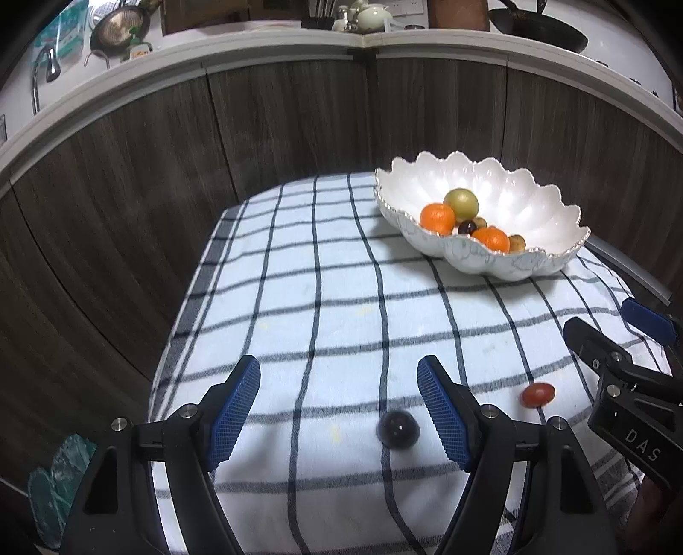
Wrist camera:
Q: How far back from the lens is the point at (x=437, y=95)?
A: About 18.3 inches.
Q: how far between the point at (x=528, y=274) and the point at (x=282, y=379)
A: About 9.4 inches.
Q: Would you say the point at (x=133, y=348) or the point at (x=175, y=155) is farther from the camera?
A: The point at (x=133, y=348).
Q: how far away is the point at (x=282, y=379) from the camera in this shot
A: About 7.6 inches.
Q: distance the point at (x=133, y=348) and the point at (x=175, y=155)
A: About 15.7 inches.
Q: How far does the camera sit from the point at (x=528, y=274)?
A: About 7.9 inches.
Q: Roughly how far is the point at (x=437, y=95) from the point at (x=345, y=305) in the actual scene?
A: About 22.7 inches.
